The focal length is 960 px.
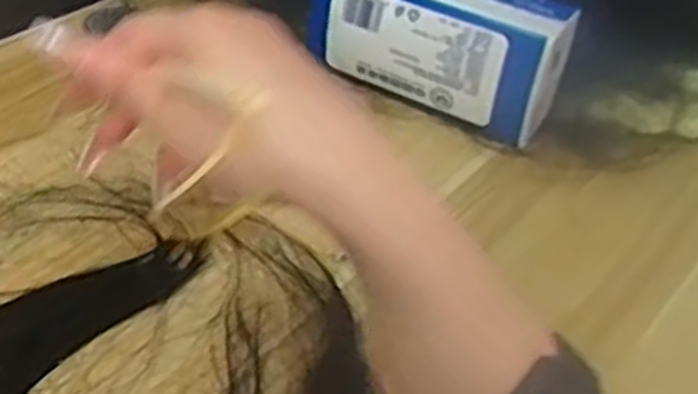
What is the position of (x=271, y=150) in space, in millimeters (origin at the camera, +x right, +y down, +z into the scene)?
(-26, -16, 321)

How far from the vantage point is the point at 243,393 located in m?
0.48

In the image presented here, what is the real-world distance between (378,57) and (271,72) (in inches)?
15.39

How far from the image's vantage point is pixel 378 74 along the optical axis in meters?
0.72

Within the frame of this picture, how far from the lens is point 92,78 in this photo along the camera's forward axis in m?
0.36

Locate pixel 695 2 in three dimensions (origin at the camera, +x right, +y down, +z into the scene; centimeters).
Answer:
(25.9, -14.8, 77.3)

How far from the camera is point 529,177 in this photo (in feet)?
2.19

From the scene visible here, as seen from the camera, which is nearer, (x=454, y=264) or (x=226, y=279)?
(x=454, y=264)

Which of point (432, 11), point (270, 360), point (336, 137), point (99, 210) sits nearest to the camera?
point (336, 137)

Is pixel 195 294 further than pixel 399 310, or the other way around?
pixel 195 294

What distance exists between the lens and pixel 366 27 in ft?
2.28

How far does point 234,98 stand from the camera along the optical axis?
1.062ft

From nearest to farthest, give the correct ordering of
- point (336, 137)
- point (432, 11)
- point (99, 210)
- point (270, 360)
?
point (336, 137)
point (270, 360)
point (99, 210)
point (432, 11)

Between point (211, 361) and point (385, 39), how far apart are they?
0.971 ft

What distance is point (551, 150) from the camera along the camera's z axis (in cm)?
70.0

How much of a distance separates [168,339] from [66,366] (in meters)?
0.06

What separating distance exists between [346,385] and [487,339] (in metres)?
0.18

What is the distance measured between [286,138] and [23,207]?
301 millimetres

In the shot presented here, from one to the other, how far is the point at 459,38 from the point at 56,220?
29.6cm

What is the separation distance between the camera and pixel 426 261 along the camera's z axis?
0.33m

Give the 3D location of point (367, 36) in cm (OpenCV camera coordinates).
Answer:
(1.3, -11.5, 69.8)

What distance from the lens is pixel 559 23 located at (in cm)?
64.9
